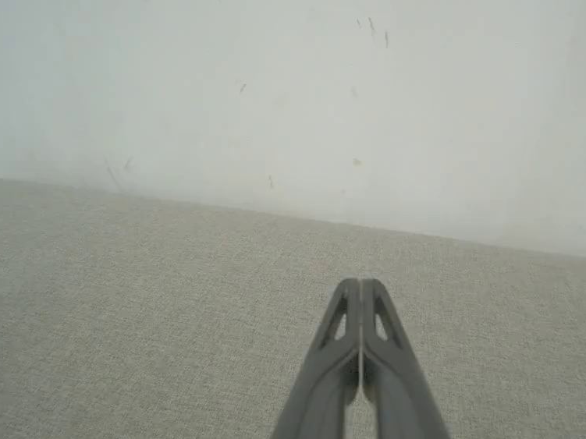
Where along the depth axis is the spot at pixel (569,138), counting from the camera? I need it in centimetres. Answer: Somewhere near 44.1 cm.
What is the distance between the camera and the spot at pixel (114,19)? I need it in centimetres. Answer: It's roughly 57.1 cm from the lens.
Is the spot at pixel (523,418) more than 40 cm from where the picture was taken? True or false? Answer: false
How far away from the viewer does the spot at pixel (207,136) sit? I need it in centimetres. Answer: Its depth is about 60.3 cm.
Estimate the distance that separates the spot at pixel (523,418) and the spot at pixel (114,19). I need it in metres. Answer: About 0.638 m, straight-line.
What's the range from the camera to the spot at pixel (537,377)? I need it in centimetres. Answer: About 23.4 cm from the camera.
